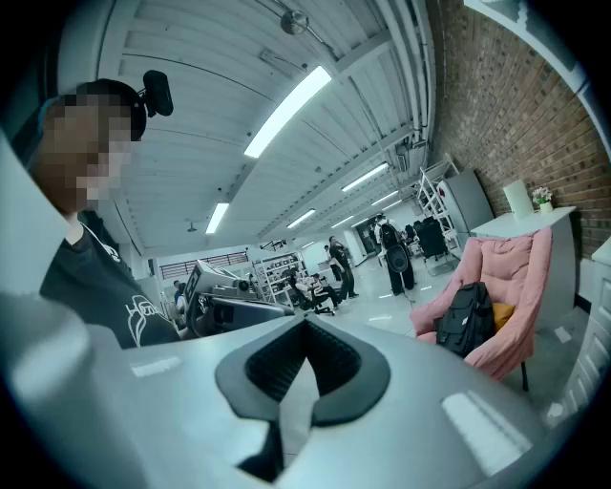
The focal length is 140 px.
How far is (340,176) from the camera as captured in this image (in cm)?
306.1

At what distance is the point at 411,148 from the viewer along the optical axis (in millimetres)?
2401

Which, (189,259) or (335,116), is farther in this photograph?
(189,259)

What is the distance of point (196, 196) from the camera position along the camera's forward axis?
2.106 meters

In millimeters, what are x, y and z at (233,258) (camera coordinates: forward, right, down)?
(4404, -2341, 466)

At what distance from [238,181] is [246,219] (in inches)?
59.55

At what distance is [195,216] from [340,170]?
3.340 meters

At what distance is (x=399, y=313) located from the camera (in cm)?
179.2

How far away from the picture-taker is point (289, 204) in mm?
3897

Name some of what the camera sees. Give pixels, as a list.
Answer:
- backpack (467, 320)

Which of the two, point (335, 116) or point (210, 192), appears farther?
point (210, 192)

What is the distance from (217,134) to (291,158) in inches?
49.48

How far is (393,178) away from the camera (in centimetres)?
363.9

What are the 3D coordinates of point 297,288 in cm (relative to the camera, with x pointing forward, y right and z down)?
(279.6, -15.8, 89.4)

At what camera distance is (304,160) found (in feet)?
7.975

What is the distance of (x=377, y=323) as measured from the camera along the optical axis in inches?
71.90

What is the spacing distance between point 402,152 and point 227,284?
3.986 m
